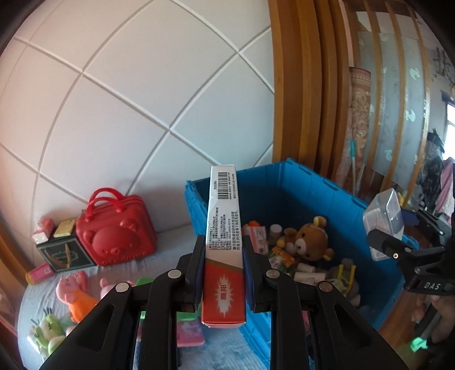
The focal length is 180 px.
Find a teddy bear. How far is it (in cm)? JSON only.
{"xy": [306, 242], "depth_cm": 48.8}
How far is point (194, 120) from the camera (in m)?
0.619
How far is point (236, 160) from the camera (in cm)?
77.9
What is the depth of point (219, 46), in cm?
49.9
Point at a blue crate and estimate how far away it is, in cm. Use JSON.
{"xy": [321, 196], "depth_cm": 51.6}
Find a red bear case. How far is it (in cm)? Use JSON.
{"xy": [117, 233], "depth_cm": 50.9}
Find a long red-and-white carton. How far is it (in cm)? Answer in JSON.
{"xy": [225, 236], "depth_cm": 11.0}
